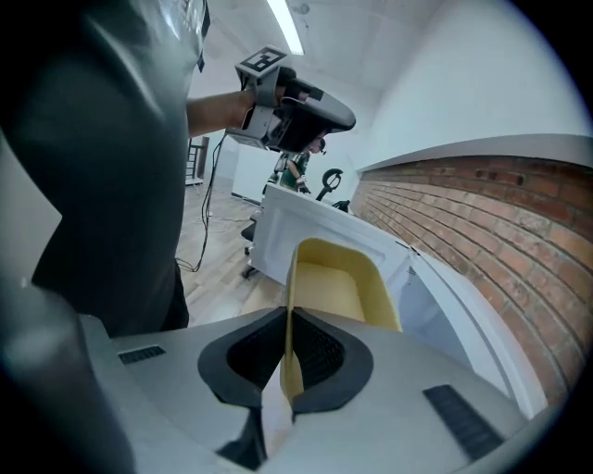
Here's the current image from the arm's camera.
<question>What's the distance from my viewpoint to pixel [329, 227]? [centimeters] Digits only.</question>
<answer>28.1</answer>
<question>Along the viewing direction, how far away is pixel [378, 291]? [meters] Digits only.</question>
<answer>0.150</answer>
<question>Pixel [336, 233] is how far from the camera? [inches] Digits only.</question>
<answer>11.1</answer>
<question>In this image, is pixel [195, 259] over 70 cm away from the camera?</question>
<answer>yes</answer>
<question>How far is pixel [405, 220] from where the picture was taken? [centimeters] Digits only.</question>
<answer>73.5</answer>
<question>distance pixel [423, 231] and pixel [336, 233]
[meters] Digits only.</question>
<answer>0.615</answer>
